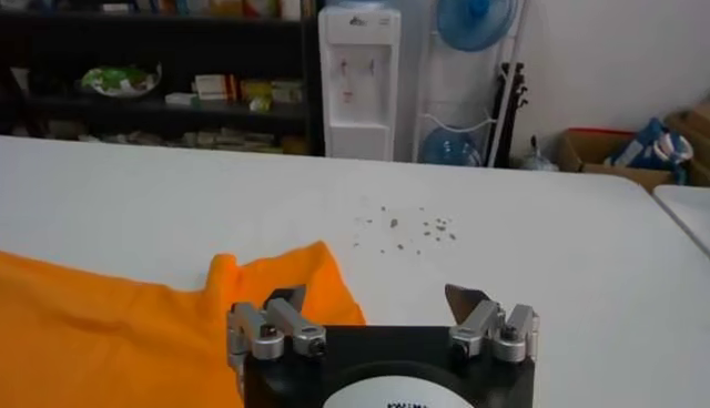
I need to know: is the point at (281,78) nearer the camera than the point at (474,38) is? Answer yes or no.
Answer:
No
Please give distance of the point at (474,38) from the point at (548,129).
Answer:
About 32.1 inches.
For this image, determine the depth of the point at (548,129).
Answer:
The camera is 71.4 inches from the point at (548,129).
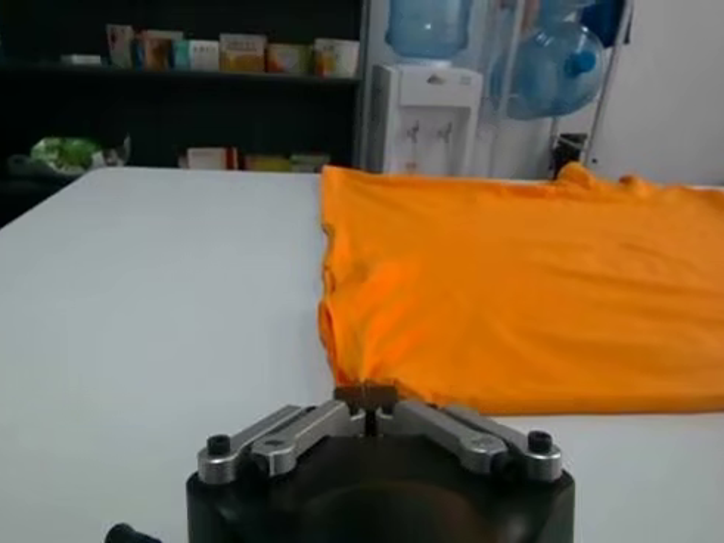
I need to know: is the point at (316,244) nearer the camera than the point at (285,65) is? Answer yes or no.
Answer:
Yes
Please give distance of the point at (214,359) from the point at (258,105).
Answer:
About 65.3 inches.
For this image, determine the depth of the point at (214,359).
Answer:
The camera is 10.7 inches from the point at (214,359).
